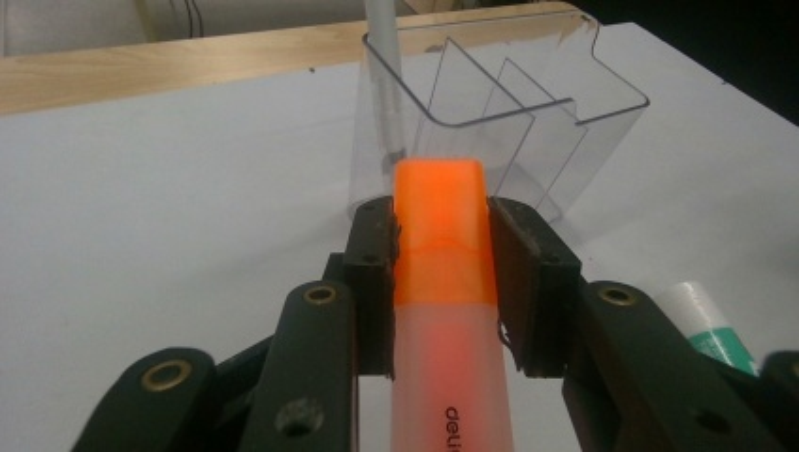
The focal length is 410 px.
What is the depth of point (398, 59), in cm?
15.9
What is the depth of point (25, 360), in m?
0.160
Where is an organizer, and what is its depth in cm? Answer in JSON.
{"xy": [504, 96], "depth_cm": 17.0}
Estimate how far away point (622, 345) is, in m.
0.059
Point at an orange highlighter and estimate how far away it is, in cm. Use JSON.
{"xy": [451, 413], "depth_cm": 7.0}
